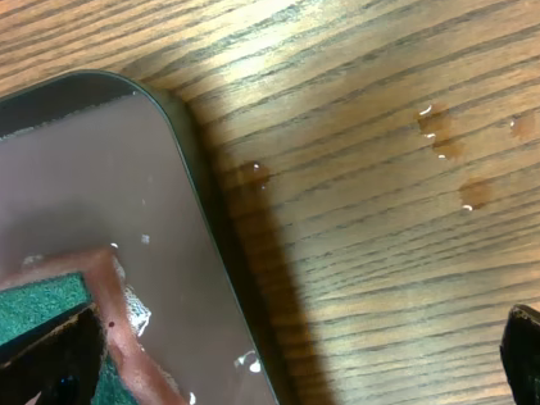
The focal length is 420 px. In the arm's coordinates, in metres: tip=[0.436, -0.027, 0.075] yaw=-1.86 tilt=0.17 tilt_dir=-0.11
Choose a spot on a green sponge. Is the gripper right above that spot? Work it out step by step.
Green sponge: at (13, 310)
Spot straight below the gripper: (308, 209)
Offset right in the image: about -0.125 m
Offset up in the image: about -0.046 m
Image right, in the arm's axes = (cos(yaw), sin(yaw)) = (cos(-1.86), sin(-1.86)) = (-0.285, -0.958)
Image up, in the arm's axes = (-sin(yaw), cos(yaw)) = (0.958, -0.285)
Move = offset right * image right + offset up * image up = -0.125 * (-0.285, -0.958) + (-0.046) * (0.958, -0.285) = (-0.008, 0.133) m
Target = tip + move = (0.436, -0.027) + (-0.008, 0.133) = (0.428, 0.106) m
Length of the move = sqrt((-0.008)^2 + 0.133^2) = 0.133 m
Lined up (within 0.02 m)? 0.133 >= 0.02, so no
